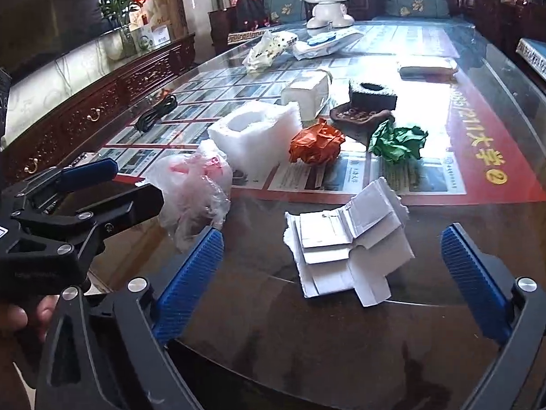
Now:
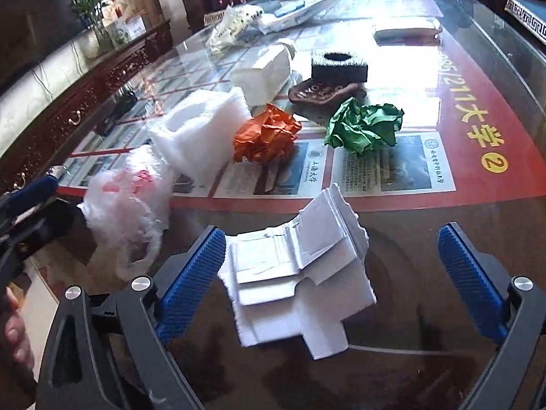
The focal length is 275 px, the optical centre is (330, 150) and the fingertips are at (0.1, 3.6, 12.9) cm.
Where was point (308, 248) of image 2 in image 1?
[361, 222]
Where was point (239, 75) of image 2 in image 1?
[289, 92]
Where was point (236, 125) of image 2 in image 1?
[291, 133]
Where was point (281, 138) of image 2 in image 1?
[332, 145]
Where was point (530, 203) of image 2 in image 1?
[524, 207]
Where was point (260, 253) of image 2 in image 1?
[319, 227]
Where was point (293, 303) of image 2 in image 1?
[347, 264]
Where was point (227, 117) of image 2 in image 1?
[285, 126]
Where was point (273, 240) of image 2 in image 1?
[329, 219]
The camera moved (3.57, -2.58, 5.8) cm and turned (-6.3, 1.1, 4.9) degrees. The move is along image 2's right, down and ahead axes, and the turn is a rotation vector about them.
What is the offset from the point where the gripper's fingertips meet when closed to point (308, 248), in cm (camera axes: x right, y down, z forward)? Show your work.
Match in image 1: (361, 222)
Lens distortion: small
Without the rotation = (361, 222) rotated by (6.3, -1.1, -4.9) degrees = (360, 188)
Shift in y = 188 - 248 = -60 px
Pixels from centre = 188 - 150 = 38 px
Depth = (focal length · move down - pixels from centre · move ahead) / shift = (275 · (-2.58) - 38 · 5.8) / (-60) = (-709.5 - 220.4) / (-60) = -929.9 / (-60) = 15.5 cm
Right of the camera ≈ -1.3 cm
Down from the camera ≈ 5.7 cm
From the fingertips = (right, down, depth) - fingertips = (-1.3, 5.7, 15.5) - (0.1, 3.6, 12.9) = (-1.4, 2.1, 2.6) cm
Between the fingers? no
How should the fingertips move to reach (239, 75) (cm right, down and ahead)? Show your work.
Match in image 1: (289, 92)
Lens distortion: too large to triangulate
Estimated depth ≈ 30.2 cm
Right of the camera ≈ -10.7 cm
Down from the camera ≈ -8.8 cm
From the fingertips = (right, down, depth) - fingertips = (-10.7, -8.8, 30.2) - (0.1, 3.6, 12.9) = (-10.8, -12.4, 17.3) cm
Between the fingers? no
